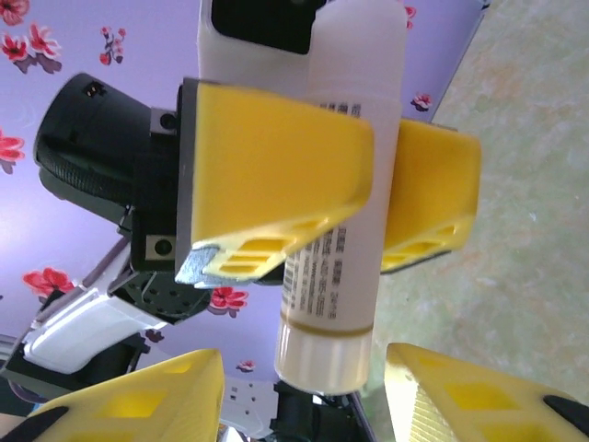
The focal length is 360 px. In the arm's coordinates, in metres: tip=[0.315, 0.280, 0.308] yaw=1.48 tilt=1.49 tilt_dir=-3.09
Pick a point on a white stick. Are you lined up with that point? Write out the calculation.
White stick: at (355, 249)
Where the gripper would land if lowered vertically: (303, 362)
Error right in the picture ~ 0.033 m
Error up in the picture ~ 0.007 m
Picture right, in the arm's axes = (cos(yaw), sin(yaw)) = (cos(1.48), sin(1.48)) = (0.091, 0.996)
Picture up, in the arm's axes = (-sin(yaw), cos(yaw)) = (-0.996, 0.091)
Move = error right * picture right + error up * picture up = 0.033 * (0.091, 0.996) + 0.007 * (-0.996, 0.091) = (-0.004, 0.034) m
Goal = tip + move = (0.315, 0.280) + (-0.004, 0.034) = (0.311, 0.314) m
Distance to move = sqrt((-0.004)**2 + 0.034**2) = 0.034 m
Lined up (within 0.02 m)? 0.034 >= 0.02, so no
